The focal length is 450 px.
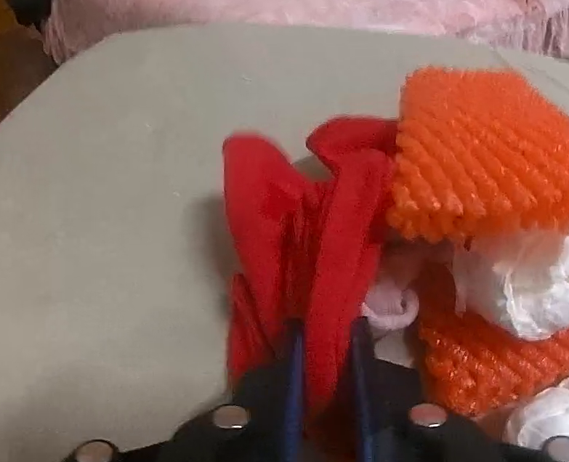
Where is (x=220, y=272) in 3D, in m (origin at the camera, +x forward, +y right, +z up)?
(0.184, -0.027, -0.017)

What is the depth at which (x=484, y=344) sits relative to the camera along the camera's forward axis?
0.13 meters

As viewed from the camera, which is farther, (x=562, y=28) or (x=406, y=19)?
(x=562, y=28)

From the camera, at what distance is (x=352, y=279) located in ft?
0.38

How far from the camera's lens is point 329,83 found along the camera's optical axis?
302 mm

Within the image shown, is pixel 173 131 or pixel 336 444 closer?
pixel 336 444

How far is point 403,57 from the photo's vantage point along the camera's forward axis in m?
0.34

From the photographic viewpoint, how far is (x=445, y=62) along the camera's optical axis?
332 mm

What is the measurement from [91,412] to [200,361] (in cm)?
4.6

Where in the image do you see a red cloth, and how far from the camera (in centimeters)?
[298,230], 13.4 centimeters

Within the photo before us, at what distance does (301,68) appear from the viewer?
0.32m

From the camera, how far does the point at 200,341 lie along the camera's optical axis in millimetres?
161

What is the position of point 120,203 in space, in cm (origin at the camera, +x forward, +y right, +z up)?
(21.8, -8.4, 1.4)

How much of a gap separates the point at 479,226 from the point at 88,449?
0.10 m

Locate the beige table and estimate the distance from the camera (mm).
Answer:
[73, 230], 204 mm

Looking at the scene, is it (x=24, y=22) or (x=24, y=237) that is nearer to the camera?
(x=24, y=237)

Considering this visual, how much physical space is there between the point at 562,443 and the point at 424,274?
89 millimetres

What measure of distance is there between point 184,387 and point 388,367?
82 mm

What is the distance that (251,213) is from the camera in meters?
0.14
